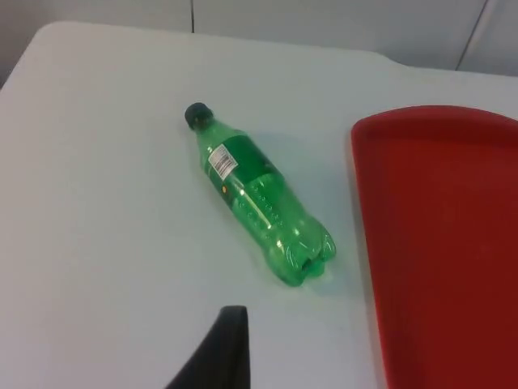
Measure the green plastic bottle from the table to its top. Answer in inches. 2.3
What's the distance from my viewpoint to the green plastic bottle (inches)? 17.5
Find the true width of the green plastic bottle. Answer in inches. 2.4
